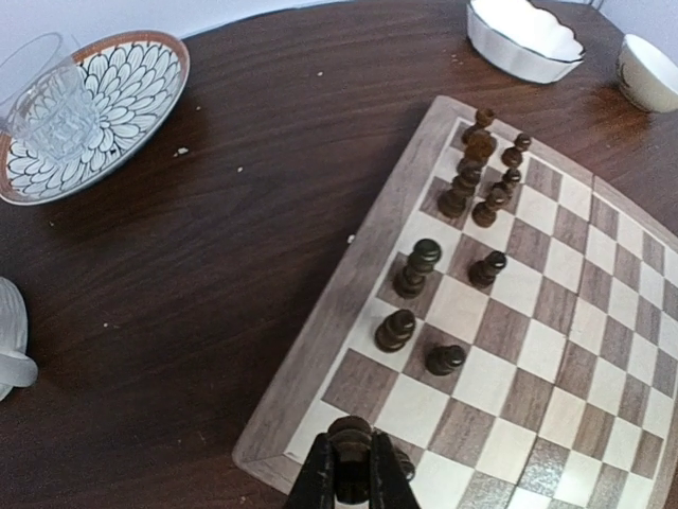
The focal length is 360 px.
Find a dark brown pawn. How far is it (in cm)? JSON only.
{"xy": [394, 333], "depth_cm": 15.1}
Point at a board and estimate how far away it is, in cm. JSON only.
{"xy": [554, 418], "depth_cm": 16.8}
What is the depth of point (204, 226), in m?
0.226
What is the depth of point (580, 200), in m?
0.226
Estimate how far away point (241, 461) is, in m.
0.154
